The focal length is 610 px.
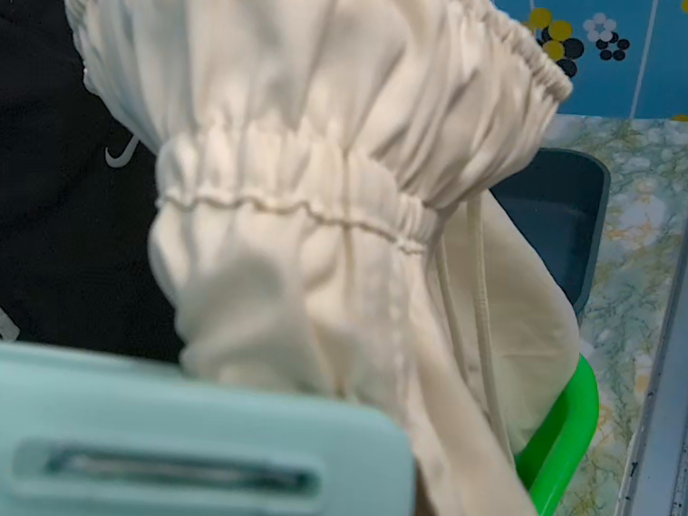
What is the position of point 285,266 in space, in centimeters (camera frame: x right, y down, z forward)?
(-0.7, 0.0, 6.6)

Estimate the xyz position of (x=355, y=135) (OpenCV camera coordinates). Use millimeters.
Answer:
(1, -14, 75)

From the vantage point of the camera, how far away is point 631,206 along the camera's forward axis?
71.0cm

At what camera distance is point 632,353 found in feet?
1.88

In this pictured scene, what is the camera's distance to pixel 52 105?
1.288ft

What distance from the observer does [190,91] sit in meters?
0.07

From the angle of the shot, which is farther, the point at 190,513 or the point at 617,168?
the point at 617,168

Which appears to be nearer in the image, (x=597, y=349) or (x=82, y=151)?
(x=82, y=151)

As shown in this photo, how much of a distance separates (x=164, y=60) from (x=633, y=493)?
502mm

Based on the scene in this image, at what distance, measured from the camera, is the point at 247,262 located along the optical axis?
65 millimetres

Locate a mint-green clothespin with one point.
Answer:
(47, 453)

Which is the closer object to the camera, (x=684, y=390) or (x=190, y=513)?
(x=190, y=513)

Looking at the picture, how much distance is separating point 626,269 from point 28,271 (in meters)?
0.55

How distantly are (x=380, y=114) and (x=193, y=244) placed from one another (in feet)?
0.09

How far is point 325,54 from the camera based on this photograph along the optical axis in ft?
0.24

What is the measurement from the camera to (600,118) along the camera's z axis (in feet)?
2.72

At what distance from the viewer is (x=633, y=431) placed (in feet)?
1.72

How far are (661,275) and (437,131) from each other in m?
0.61
